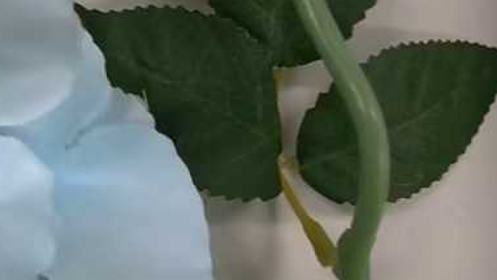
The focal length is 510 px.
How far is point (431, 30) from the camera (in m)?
0.12
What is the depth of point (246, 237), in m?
0.11
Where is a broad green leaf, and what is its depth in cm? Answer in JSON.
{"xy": [217, 99], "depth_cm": 10.1}
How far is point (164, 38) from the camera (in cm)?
10.0
